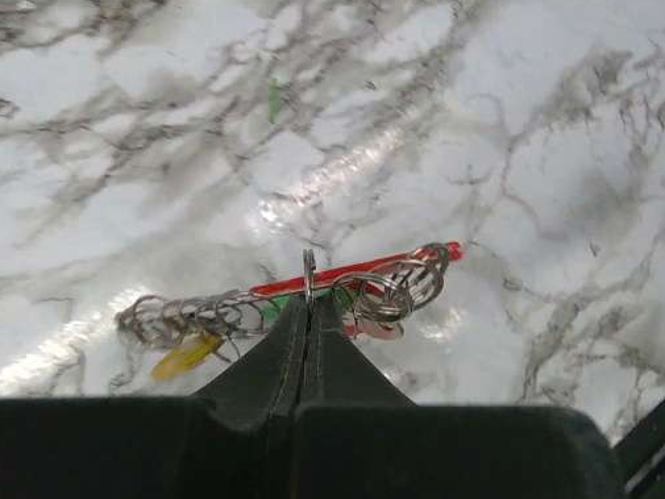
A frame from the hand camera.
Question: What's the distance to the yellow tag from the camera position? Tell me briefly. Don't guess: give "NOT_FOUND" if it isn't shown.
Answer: The yellow tag sits about 10.5 inches away.

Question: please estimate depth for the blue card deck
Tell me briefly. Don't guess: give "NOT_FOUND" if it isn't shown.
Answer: NOT_FOUND

